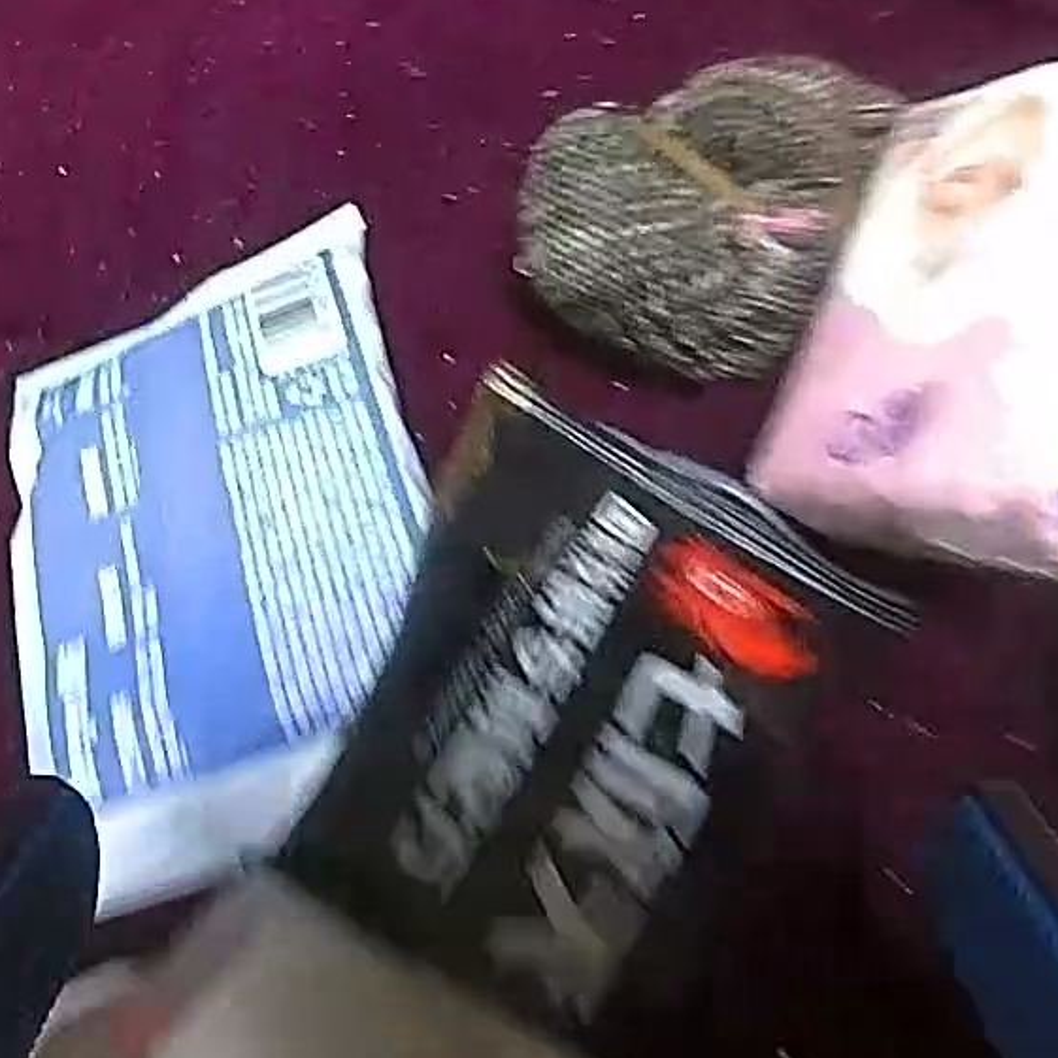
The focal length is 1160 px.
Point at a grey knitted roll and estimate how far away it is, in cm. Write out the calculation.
Position in the image: (700, 242)
Edge pixels: (613, 361), (753, 58)
Size in the image = √((753 - 613)² + (361 - 58)²) = 334 px
True size ≈ 5.7 cm
Distance = focal length × true size / size in the image = 1160 × 5.7 / 334 = 19.8 cm
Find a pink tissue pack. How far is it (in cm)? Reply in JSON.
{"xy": [985, 338], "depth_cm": 14.2}
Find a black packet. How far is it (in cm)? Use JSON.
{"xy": [572, 772], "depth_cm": 12.4}
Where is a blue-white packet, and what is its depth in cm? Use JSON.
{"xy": [210, 562], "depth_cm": 18.4}
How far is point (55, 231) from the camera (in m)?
0.283
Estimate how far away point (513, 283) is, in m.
0.230
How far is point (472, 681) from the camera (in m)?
0.126
